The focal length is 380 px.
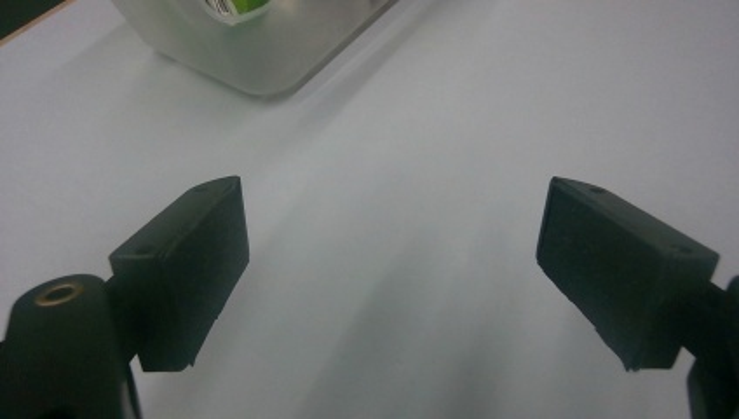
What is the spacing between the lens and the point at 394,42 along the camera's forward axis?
221 mm

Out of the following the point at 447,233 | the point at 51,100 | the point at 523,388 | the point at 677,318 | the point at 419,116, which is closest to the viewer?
the point at 677,318

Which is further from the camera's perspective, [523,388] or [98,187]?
[98,187]

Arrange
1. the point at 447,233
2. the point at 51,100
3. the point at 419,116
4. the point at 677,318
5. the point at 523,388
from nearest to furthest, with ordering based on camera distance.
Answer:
the point at 677,318, the point at 523,388, the point at 447,233, the point at 419,116, the point at 51,100

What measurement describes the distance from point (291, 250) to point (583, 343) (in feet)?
0.350

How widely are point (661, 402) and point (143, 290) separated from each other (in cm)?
13.6

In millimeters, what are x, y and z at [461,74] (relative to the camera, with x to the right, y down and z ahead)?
(48, -71, 198)

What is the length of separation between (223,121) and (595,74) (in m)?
0.191

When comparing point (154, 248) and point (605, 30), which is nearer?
point (154, 248)

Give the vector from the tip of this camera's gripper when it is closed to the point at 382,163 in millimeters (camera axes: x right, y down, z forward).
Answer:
(1, -16, 64)

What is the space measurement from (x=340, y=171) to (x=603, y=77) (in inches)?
5.38

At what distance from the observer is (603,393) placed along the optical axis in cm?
11.0

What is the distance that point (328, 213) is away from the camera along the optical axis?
0.523ft

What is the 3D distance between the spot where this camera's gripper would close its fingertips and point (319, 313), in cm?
5.5

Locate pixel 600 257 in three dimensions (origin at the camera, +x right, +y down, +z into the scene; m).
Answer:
(0.049, 0.010, 0.079)

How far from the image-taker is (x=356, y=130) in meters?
0.185

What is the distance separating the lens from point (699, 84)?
0.173 m

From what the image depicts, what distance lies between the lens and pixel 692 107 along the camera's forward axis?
0.166 m

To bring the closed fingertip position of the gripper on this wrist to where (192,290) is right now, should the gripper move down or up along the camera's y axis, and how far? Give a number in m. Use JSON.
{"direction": "down", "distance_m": 0.021}

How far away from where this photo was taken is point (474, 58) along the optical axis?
8.03 inches

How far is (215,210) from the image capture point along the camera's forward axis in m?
0.088

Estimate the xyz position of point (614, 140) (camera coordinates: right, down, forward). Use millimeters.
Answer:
(105, -30, 161)

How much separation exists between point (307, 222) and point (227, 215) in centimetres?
6.5

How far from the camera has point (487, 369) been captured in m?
0.118

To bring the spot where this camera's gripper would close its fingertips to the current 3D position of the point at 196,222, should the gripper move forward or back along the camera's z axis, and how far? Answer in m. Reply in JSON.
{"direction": "back", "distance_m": 0.028}

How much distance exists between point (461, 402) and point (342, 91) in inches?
6.15

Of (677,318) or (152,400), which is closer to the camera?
(677,318)
